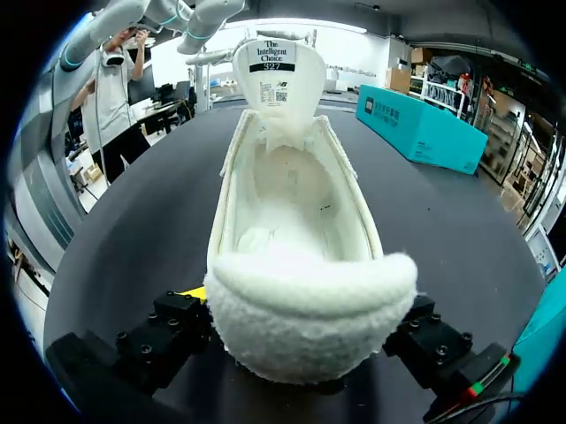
How far away does the spot at pixel (286, 92) sit from the point where this was shot (inches)? Answer: 5.1
Check if the spot at pixel (436, 185) is closer to camera than the spot at pixel (209, 151). (Y/N) Answer: Y
What's the range from the camera to the spot at pixel (191, 270) (inches)? Answer: 5.7
Which is nearest the camera out of the spot at pixel (303, 66) and the spot at pixel (349, 79)? Answer: spot at pixel (303, 66)
how far away is the spot at pixel (437, 110) from the spot at pixel (303, 66)
(Unit: inches) Answer: 13.4
I want to know how far the spot at pixel (437, 110) is from the camera. (Unit: inches) Answer: 9.9
